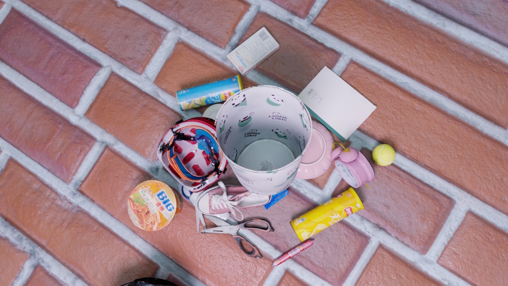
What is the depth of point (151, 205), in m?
1.070
